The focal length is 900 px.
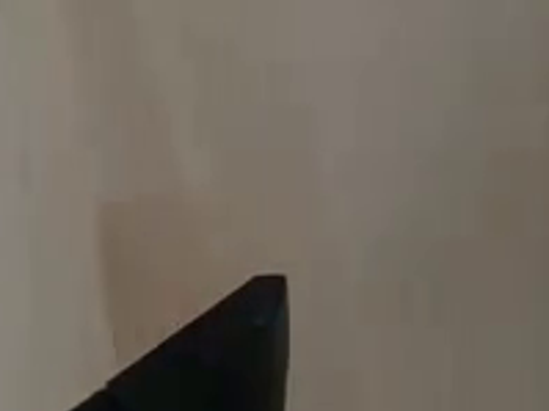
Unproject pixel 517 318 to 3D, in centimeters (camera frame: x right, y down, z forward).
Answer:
(4.0, 1.9, 14.6)

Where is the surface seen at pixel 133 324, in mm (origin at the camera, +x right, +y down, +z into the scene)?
(-27, 23, 177)

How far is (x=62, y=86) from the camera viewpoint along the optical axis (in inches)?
6.90

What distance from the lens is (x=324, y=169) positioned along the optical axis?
0.512ft

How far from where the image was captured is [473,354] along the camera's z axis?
0.492 feet

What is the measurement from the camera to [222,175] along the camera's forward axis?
0.539 ft

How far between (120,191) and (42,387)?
46mm

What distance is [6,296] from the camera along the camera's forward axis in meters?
0.19

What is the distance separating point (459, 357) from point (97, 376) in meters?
0.07

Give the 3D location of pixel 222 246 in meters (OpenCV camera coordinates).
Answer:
(-0.009, 0.007, 0.166)

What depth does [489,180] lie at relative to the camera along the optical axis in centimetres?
14.4

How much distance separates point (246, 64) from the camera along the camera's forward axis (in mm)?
159

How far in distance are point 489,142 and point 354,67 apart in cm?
2.6

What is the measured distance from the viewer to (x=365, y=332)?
0.16 meters

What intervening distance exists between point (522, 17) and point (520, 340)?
53 millimetres

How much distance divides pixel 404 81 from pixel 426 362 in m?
0.05

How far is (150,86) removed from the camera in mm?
168

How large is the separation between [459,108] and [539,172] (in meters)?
0.02
